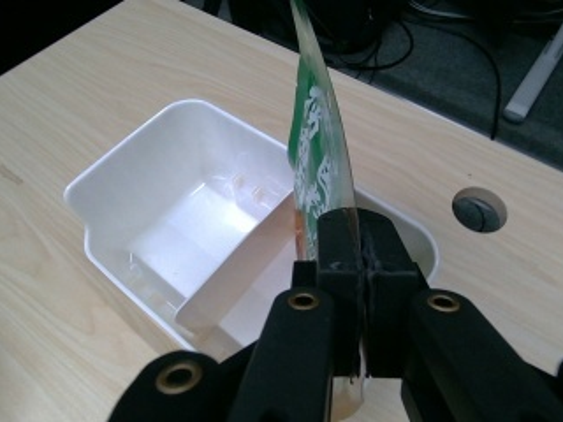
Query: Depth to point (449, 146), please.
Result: Close to 0.373 metres.
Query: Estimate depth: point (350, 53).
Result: The depth is 1.470 metres.
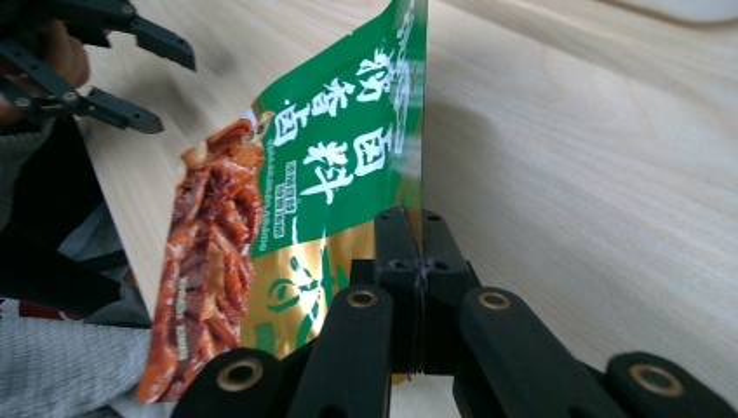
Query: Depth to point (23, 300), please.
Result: Close to 0.426 metres.
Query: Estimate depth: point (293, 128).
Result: The depth is 0.204 metres.
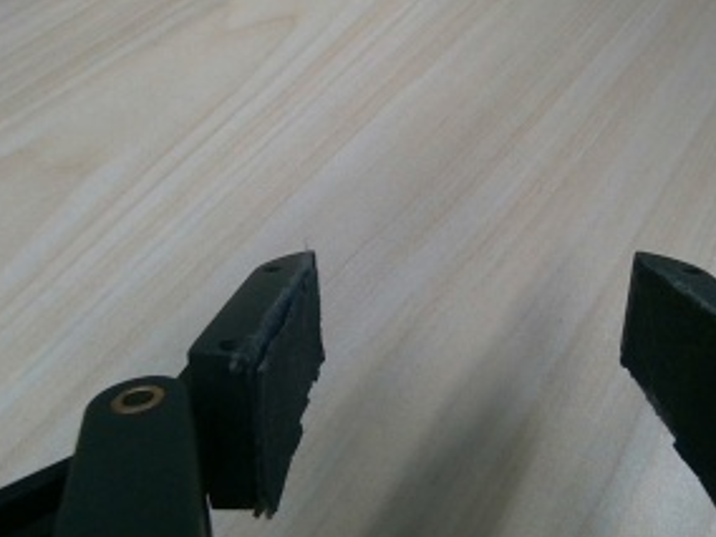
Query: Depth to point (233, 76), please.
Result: Close to 0.174 metres.
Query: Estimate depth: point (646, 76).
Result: The depth is 0.169 metres.
